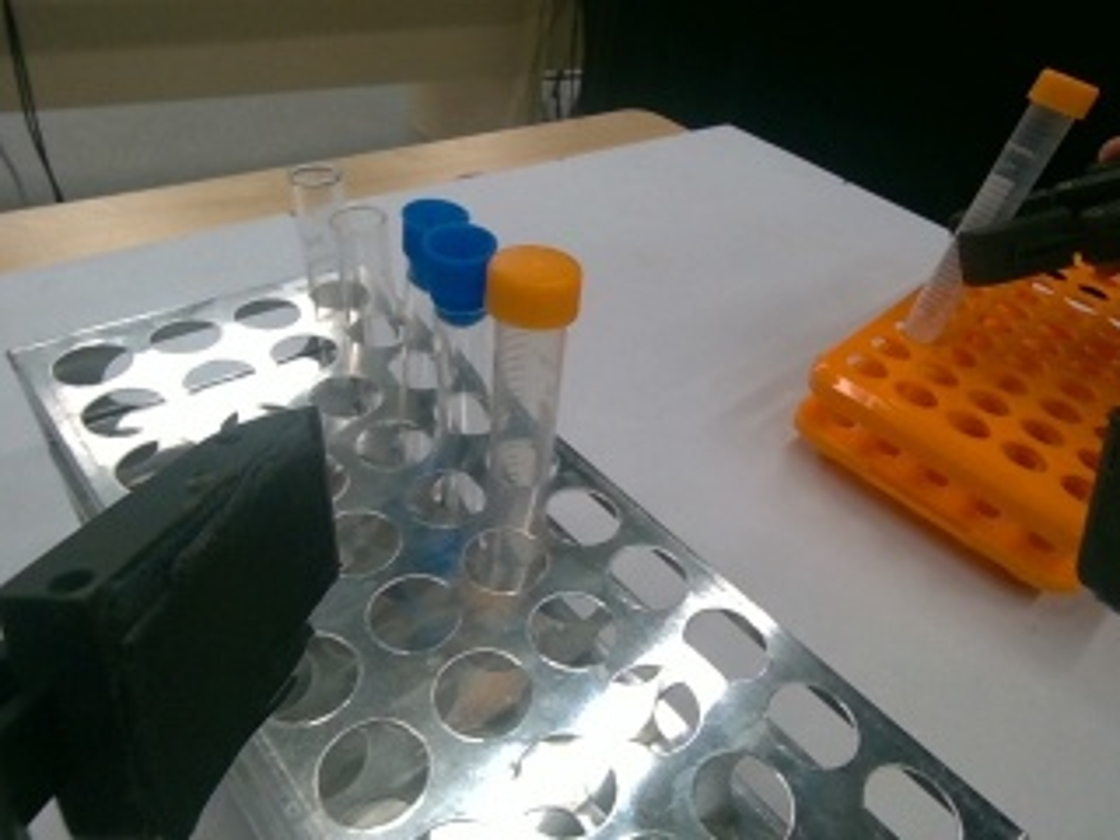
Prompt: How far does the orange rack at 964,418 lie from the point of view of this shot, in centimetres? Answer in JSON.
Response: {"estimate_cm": 29.5}

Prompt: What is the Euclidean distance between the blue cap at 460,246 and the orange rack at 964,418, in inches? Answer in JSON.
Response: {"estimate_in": 8.3}

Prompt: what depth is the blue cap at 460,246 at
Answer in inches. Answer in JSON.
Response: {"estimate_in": 6.9}

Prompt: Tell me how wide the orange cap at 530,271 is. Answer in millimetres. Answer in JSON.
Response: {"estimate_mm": 19}

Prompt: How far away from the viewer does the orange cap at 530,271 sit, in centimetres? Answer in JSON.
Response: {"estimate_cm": 16.2}

